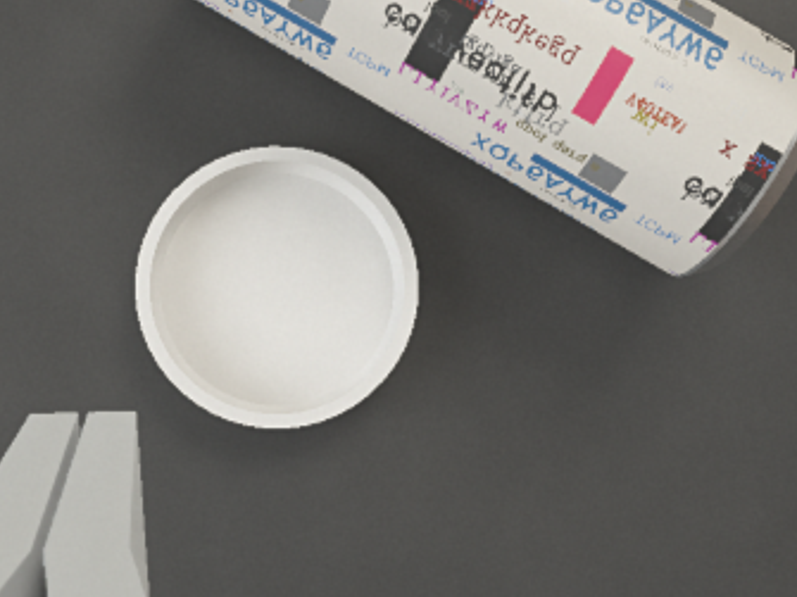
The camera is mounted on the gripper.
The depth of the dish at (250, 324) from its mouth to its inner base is 0.7 centimetres.
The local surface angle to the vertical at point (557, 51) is 75 deg.
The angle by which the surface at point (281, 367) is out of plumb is 90 deg.
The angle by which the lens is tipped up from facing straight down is 7 deg.
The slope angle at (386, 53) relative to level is 54 deg.
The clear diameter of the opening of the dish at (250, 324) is 5.7 centimetres.
